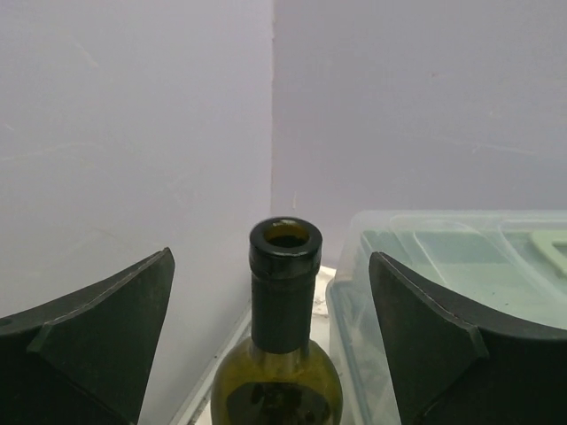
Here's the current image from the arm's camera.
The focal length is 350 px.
Query: Tell me the gap between the fingertips and the green wine bottle seen at column 276, row 378.
[A] 1.3 inches
[B] 9.5 inches
[C] 4.9 inches
[D] 2.5 inches
Result: D
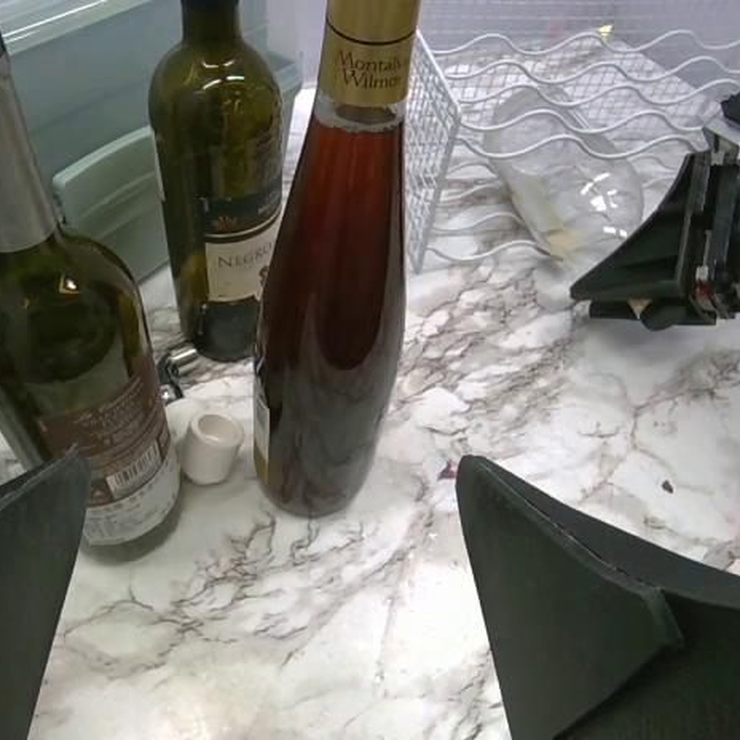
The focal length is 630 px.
Query: Tell me the gap between the fingertips and the wine bottle seen at column 332, row 318.
[A] 7.6 inches
[B] 3.2 inches
[C] 4.9 inches
Result: C
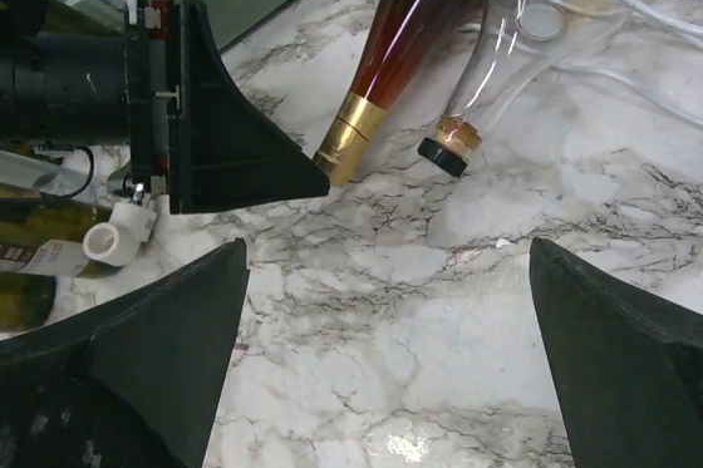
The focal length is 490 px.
Query: Tell me the gap between the fingertips and the wine bottle seen at column 43, row 227.
[A] 8.3 inches
[B] 16.4 inches
[C] 32.2 inches
Result: B
